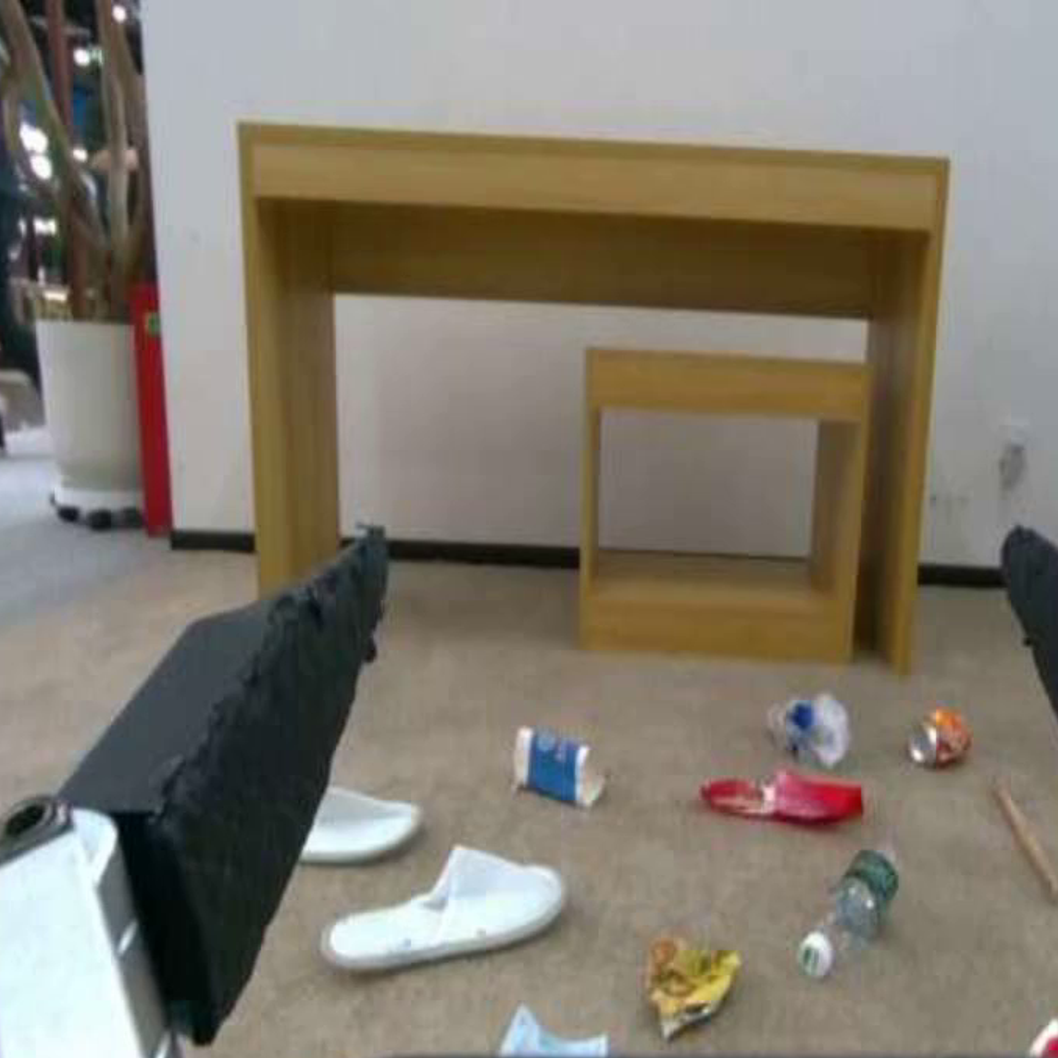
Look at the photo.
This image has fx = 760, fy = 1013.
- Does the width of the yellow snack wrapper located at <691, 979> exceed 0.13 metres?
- No
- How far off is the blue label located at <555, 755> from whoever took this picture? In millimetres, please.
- Approximately 1085 millimetres
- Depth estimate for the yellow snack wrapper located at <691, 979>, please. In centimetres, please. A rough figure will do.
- Approximately 76 centimetres
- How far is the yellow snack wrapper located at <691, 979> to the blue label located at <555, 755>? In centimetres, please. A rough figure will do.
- Approximately 38 centimetres
